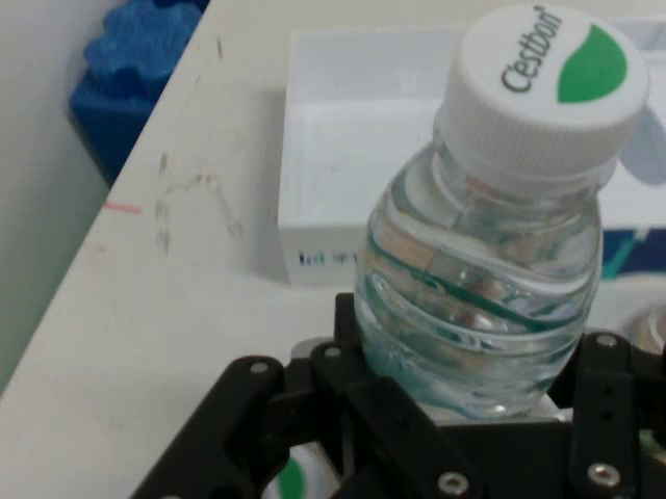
Query: How far is the surface at (44,335) from me, looking through this camera?
Result: About 45.8 cm.
Query: Looking at this photo, what's the depth of the surface at (142,124)?
Result: About 68.2 cm.
Query: Which of the two, the surface at (25,338) or the surface at (265,64), is further from the camera?
Result: The surface at (25,338).
Query: Farther one, the surface at (75,360) or the surface at (35,143)?
Result: The surface at (35,143).
Query: the camera and the surface at (102,420) less than 50 cm apart? Yes or no?
Result: Yes.
